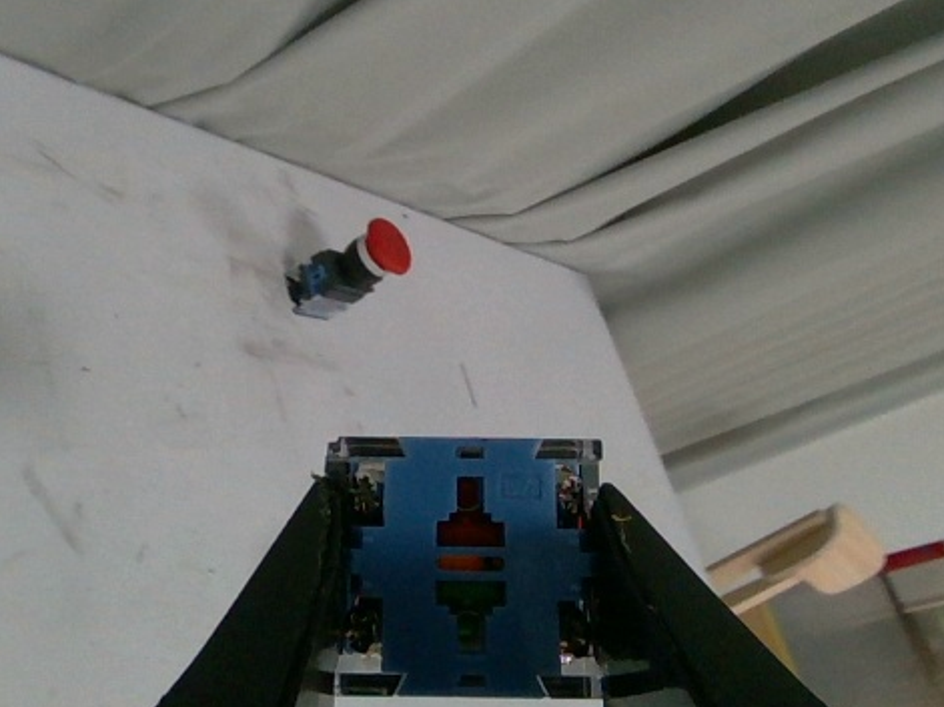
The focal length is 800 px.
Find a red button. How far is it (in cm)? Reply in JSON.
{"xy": [385, 241], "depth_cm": 48.2}
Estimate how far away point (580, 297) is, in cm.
94.0
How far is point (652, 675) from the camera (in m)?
0.077
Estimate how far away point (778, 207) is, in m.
0.819
